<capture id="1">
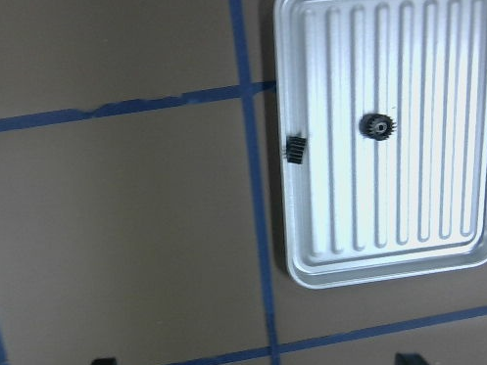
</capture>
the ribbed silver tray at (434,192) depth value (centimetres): 41.3
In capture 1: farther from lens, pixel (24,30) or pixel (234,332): pixel (234,332)
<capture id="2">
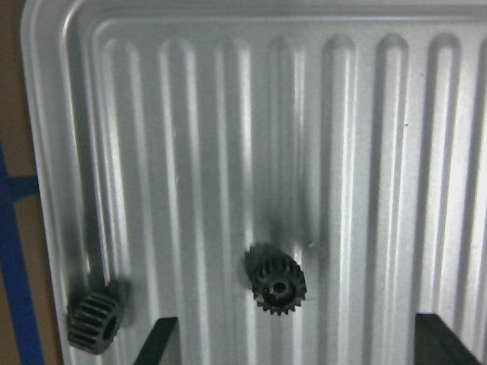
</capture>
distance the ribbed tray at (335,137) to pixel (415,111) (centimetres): 3.3
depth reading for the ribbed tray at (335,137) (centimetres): 16.9
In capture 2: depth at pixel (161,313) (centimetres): 18.6
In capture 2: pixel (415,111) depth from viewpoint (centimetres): 16.7
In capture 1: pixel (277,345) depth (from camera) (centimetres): 42.5
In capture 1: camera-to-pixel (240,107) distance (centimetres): 37.3
